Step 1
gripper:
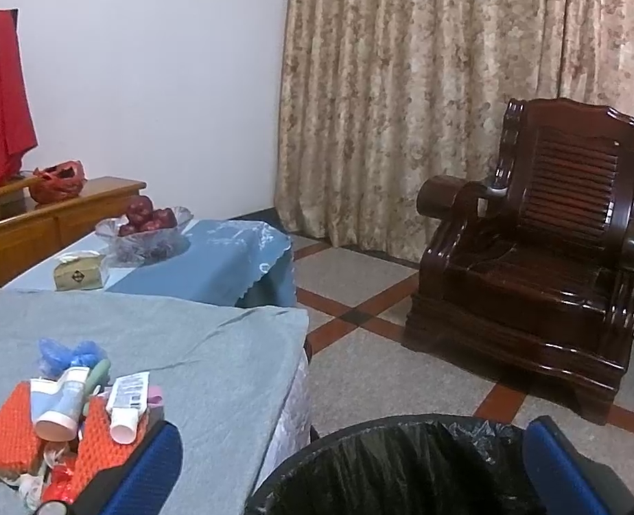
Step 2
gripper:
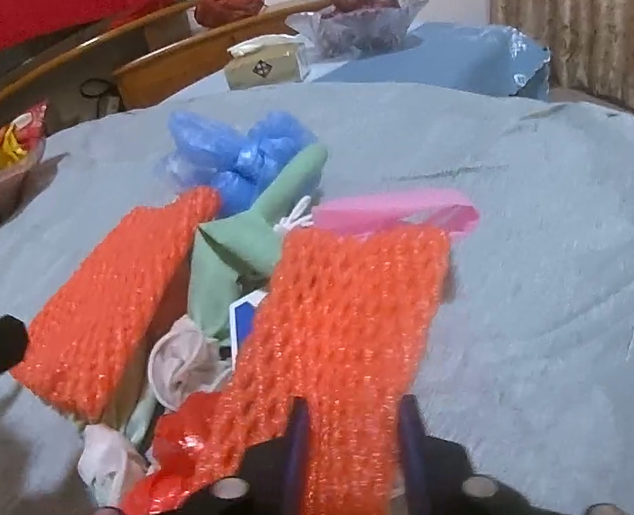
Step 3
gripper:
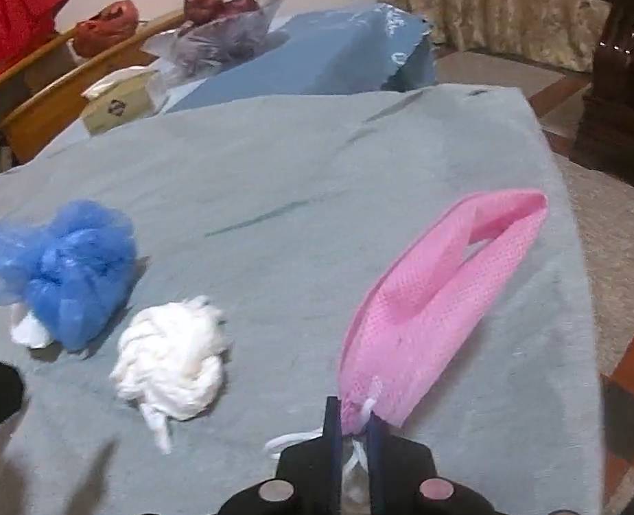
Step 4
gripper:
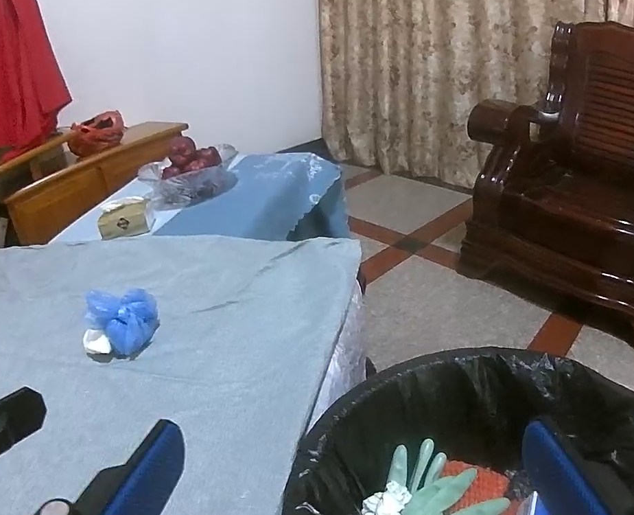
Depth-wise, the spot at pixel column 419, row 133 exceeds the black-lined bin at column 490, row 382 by 194 centimeters.
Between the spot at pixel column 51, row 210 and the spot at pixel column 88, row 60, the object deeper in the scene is the spot at pixel column 88, row 60.
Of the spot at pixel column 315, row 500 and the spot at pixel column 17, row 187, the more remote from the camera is the spot at pixel column 17, row 187.
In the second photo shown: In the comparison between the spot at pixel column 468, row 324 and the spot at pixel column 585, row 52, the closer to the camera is the spot at pixel column 468, row 324.
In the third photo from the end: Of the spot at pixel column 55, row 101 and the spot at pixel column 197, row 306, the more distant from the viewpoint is the spot at pixel column 55, row 101.
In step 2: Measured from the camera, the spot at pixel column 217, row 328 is 20 centimeters away.
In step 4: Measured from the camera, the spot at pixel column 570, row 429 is 35 centimeters away.
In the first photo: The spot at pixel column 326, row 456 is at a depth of 39 centimeters.
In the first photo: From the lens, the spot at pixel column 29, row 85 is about 148 centimeters away.
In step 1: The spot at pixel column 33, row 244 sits 135 centimeters from the camera.
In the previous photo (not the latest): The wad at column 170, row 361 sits 17 centimeters from the camera.
